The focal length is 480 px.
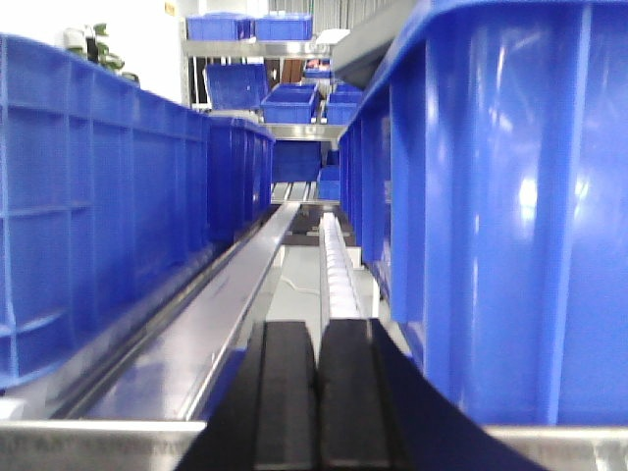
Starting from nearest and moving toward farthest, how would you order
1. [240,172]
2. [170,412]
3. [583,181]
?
[583,181] → [170,412] → [240,172]

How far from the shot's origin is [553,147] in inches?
6.63

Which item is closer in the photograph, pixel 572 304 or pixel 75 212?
pixel 572 304

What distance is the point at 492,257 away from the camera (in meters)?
0.180

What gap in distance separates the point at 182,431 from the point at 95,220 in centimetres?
15.1

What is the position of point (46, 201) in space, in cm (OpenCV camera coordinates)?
(-13.7, -1.0, 25.2)

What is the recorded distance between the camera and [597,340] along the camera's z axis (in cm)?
18.5

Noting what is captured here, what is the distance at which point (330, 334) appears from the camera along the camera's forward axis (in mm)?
100

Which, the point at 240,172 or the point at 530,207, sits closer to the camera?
the point at 530,207

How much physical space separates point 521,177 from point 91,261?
24.8cm

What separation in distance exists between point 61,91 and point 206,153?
0.321 m

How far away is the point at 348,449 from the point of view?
6.8 centimetres

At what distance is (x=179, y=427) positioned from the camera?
0.213 meters

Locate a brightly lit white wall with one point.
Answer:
(137,38)

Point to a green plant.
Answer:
[94, 40]

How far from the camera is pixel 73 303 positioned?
281mm

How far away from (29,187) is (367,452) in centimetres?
23.1

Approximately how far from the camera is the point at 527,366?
18.9 cm

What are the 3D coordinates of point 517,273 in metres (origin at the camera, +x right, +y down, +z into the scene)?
(0.077, 0.020, 0.181)
